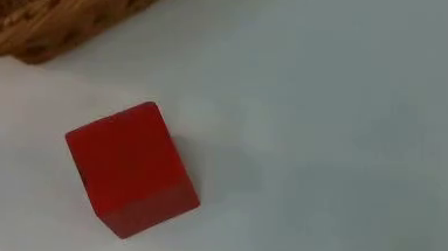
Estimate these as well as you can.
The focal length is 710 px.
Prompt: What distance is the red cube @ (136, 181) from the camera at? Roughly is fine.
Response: around 36 cm

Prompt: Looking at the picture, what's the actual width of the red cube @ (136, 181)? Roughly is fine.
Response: around 5 cm

